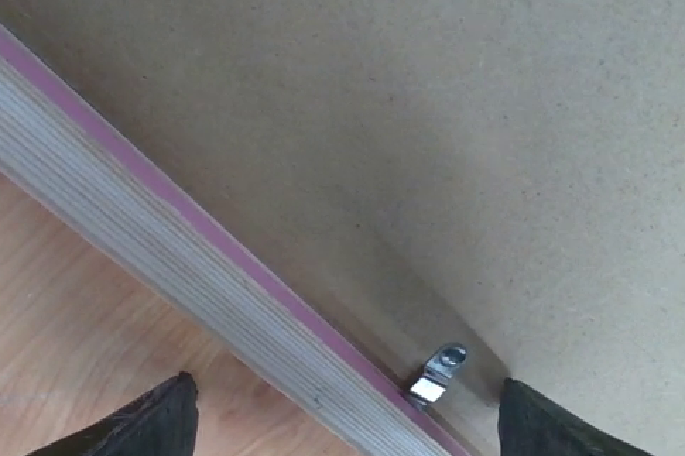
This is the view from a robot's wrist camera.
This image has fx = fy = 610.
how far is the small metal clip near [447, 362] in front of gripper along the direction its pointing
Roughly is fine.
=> I'd say 1 centimetre.
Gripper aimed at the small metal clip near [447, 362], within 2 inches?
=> yes
